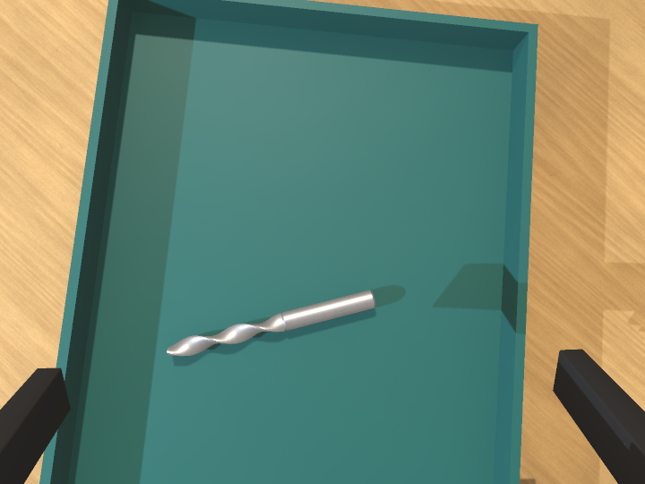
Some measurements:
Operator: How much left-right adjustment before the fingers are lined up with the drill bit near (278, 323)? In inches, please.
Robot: Left by 0.4 inches.
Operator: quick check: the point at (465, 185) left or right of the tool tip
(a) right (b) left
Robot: (a)
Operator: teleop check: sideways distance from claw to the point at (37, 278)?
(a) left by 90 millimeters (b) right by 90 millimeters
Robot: (a)
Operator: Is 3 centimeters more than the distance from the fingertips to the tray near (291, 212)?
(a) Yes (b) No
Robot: (b)
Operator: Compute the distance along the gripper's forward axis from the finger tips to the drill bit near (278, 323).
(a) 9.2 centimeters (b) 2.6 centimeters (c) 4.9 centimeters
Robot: (c)
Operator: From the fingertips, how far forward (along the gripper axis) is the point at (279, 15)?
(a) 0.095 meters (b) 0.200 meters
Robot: (a)
